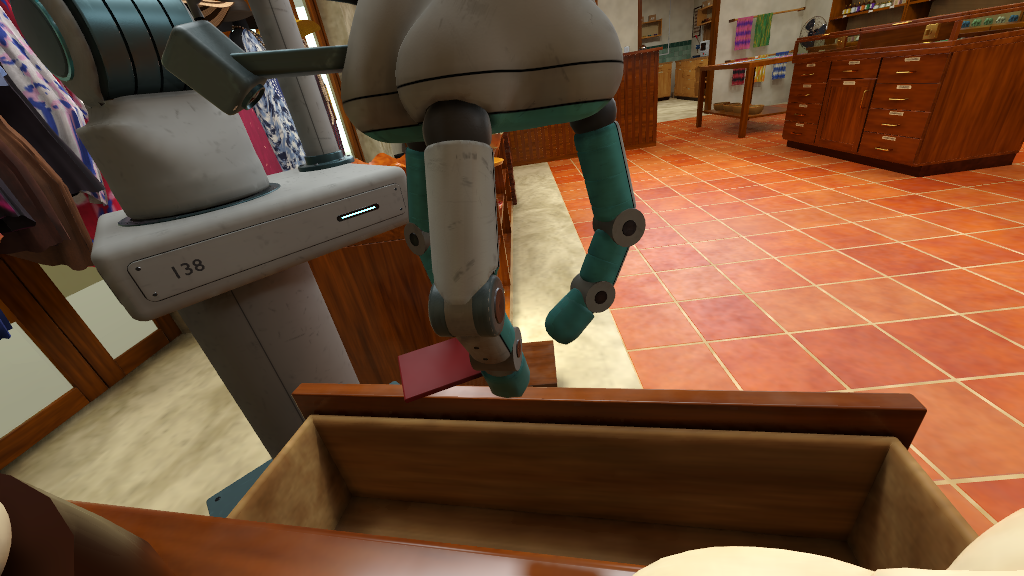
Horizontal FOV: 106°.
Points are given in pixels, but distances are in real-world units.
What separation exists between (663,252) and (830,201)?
1.31 m

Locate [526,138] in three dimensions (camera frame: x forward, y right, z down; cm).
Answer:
(497.5, 18.7, -192.5)

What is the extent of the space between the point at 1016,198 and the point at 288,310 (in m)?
3.63

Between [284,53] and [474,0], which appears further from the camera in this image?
[284,53]

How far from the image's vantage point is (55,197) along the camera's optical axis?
3.907 feet

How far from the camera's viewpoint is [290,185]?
51.4cm

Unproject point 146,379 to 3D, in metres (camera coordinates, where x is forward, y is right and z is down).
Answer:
(1.829, -1.730, 0.433)

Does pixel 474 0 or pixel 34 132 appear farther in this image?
pixel 34 132

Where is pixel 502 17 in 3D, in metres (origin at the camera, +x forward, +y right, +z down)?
(0.118, -0.003, -0.083)

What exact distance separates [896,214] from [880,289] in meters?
1.00

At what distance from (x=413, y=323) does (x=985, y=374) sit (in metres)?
1.76

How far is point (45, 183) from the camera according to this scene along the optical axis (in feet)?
3.81

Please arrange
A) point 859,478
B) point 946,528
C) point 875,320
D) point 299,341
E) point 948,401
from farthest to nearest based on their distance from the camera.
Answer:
point 875,320
point 948,401
point 299,341
point 859,478
point 946,528

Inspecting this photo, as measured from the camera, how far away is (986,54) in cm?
235.0

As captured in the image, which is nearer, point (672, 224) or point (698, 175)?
point (672, 224)

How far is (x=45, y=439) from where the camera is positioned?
5.071 feet

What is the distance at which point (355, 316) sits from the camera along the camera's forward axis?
1213mm

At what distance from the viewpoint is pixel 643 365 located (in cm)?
142.6

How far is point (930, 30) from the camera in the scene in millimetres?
2409

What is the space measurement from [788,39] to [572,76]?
868.3 cm

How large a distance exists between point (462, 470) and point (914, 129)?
149.24 inches

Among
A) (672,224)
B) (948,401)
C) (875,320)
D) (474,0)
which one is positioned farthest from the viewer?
(672,224)

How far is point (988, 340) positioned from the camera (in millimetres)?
1295
